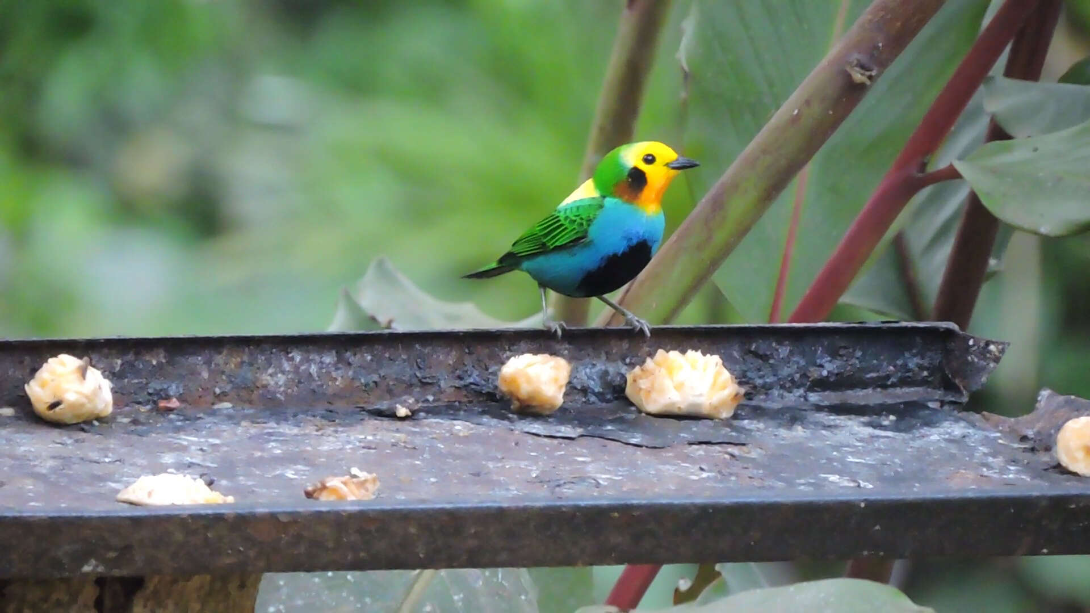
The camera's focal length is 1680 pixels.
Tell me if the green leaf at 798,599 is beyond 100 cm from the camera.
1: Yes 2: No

2

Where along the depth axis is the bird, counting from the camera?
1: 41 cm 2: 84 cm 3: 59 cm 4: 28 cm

2

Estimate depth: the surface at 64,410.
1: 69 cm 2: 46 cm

1

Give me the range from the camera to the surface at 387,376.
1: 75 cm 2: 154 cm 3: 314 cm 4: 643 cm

1

